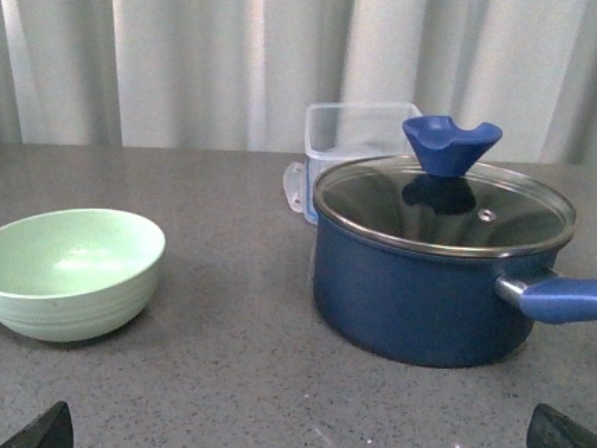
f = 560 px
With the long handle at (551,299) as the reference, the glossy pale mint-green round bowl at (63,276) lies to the left in the picture.
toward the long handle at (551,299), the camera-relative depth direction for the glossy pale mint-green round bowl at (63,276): closer
